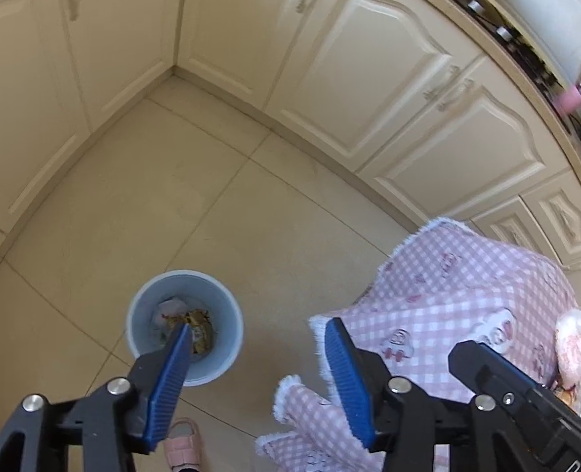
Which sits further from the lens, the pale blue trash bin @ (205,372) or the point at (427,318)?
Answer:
the pale blue trash bin @ (205,372)
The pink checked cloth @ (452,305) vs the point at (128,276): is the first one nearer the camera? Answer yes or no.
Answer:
yes
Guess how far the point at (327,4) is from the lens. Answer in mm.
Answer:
approximately 605 mm
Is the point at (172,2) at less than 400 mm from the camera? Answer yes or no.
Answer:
no
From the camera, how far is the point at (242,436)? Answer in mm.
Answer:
approximately 753 mm
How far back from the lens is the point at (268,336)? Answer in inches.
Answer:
approximately 34.8 in
